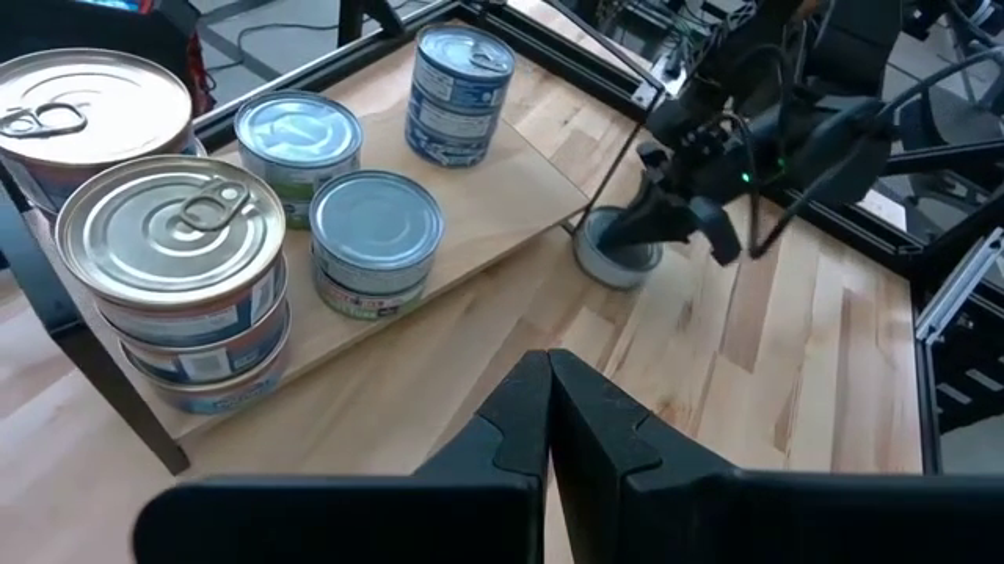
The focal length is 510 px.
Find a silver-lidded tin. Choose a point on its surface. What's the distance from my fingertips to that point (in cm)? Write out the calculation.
Where the fingertips would meet: pixel (552, 375), depth ≈ 11.0 cm
Silver-lidded tin: pixel (173, 224), depth ≈ 22.6 cm
Forward = object depth - fingertip depth = 22.6 - 11.0 = 11.6 cm
Right of the fingertips ≈ -15.9 cm
Down from the fingertips ≈ -4.7 cm
Total distance = √(forward² + right² + down²) = √(11.6² + (-15.9)² + (-4.7)²) = 20.2 cm
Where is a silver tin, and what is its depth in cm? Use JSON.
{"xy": [618, 268], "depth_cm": 49.4}
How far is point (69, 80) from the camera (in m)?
0.256
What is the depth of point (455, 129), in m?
0.452
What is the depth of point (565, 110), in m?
0.676
